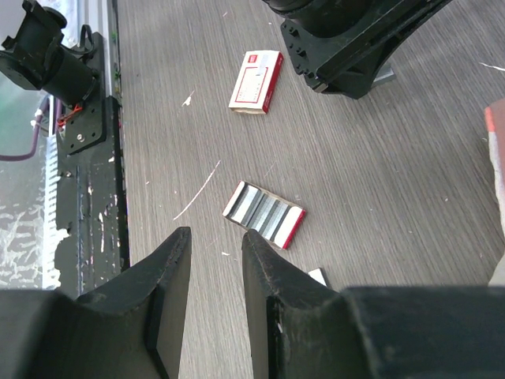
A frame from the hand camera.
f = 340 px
how far left or right do the fingers have to go to be in line with the small white-and-red box at 261,65
Spell it out. five centimetres right
how far is the small white-and-red box at 261,65 in front of gripper along the direction its pointing
Spell it out. twenty-five centimetres
